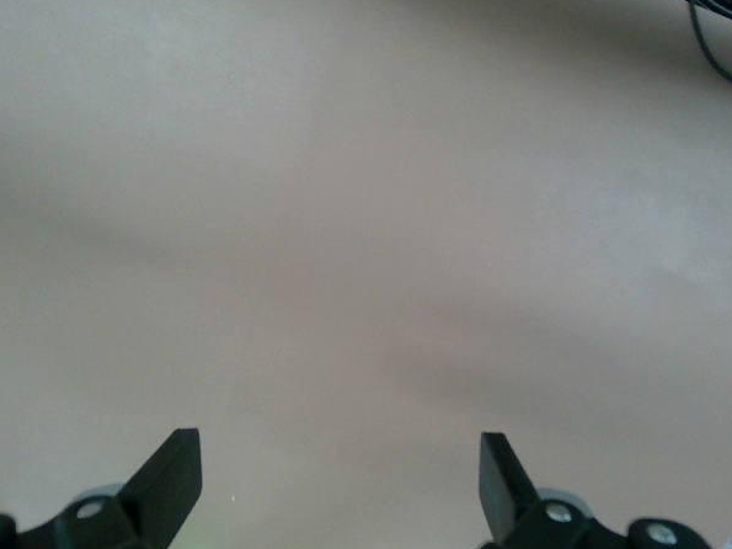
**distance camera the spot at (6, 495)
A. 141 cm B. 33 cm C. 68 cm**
C.

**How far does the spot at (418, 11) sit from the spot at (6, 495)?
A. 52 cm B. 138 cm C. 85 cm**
C.

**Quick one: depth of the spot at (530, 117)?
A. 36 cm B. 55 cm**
B.

